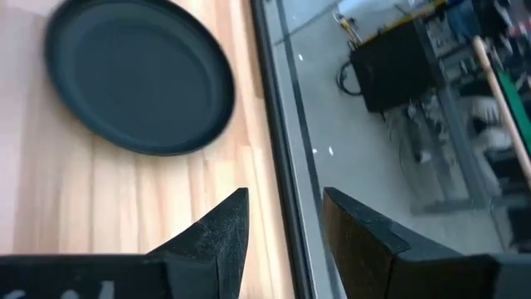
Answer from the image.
Prompt: up or down, tool frame, gripper line to the black plate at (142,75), how far
Report lengths in cm.
Response: up by 3.0

Prompt: To grab the black plate, do I steer left or right?
Response: left

Prompt: How far ahead of your fingertips is the black plate, counting only the way the gripper faces? Report lengths in cm.
Response: 21.2

